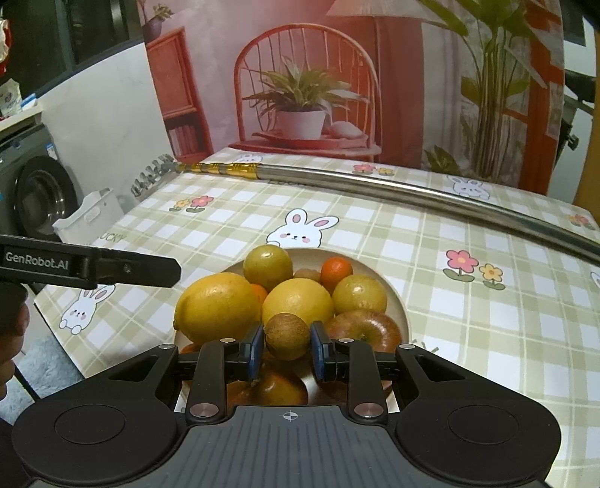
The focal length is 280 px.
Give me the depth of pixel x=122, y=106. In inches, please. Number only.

41.7

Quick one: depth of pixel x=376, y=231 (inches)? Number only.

13.6

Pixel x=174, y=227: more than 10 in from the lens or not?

Yes

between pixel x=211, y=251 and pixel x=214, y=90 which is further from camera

pixel x=214, y=90

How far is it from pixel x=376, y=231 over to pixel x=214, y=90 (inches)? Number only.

27.7

